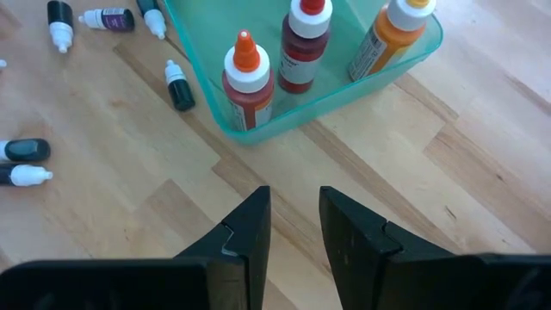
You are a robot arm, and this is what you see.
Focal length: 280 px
The displacement from the fingertips to the orange-capped bottle at pixel (x=397, y=29) in the end-effector frame is 7.6 cm right, 6.9 cm up and 11.8 cm forward.
In the pointing direction, the distance still to close between the jaws and the translucent teal bin at pixel (x=209, y=21) is 21.4 cm.
The end effector reaches the orange cap at pixel (x=245, y=56) with its fingertips after moving 2.6 cm left, 5.2 cm up and 6.8 cm forward.
The purple-labelled bottle at pixel (x=114, y=18) is at a depth of 25.8 cm.
